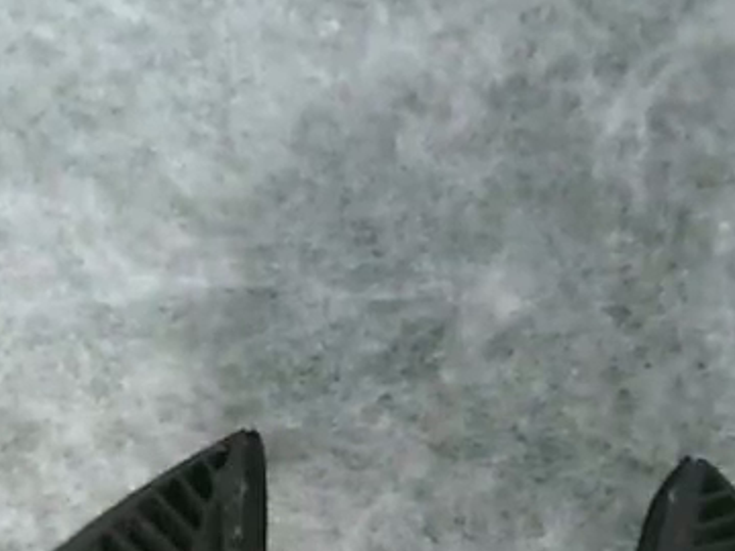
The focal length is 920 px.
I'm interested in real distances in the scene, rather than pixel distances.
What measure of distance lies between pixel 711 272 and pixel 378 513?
55 millimetres

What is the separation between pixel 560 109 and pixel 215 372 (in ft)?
0.187

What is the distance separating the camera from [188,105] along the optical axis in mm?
120

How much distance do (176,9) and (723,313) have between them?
0.268 ft

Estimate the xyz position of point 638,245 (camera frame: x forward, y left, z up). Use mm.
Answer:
(123, -35, 4)

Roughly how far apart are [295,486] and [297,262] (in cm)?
3.1

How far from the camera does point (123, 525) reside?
3.96 inches

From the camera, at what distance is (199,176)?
12.1cm

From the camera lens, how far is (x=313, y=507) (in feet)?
0.415

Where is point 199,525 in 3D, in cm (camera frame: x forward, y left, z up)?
(10.5, 2.0, -2.9)

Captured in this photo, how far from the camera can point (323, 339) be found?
0.124m

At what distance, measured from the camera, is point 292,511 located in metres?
0.127

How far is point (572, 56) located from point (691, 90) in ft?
0.052

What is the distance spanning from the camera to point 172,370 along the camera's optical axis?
0.124 meters

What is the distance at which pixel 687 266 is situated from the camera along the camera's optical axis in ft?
0.404

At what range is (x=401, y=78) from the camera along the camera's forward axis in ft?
0.392

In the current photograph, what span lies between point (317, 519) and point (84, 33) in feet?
0.236

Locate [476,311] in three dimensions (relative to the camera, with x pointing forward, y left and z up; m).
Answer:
(0.123, -0.015, -0.005)
